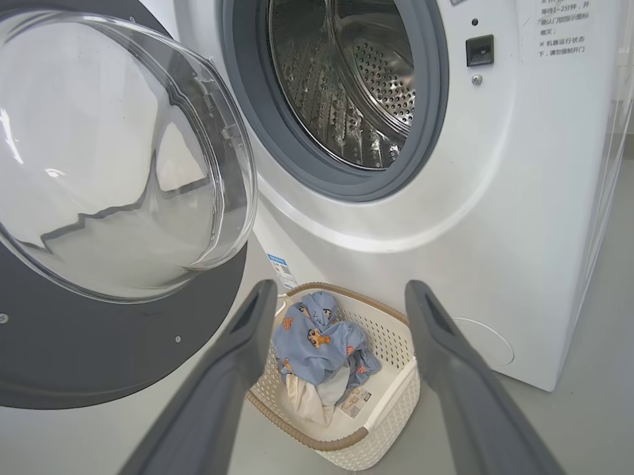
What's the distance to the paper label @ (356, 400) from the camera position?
20.1 inches
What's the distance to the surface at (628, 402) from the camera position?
15.2 inches
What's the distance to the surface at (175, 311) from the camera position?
14.3 inches
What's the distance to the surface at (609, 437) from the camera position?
14.4 inches
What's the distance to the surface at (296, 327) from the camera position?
19.7 inches
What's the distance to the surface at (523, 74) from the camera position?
8.9 inches
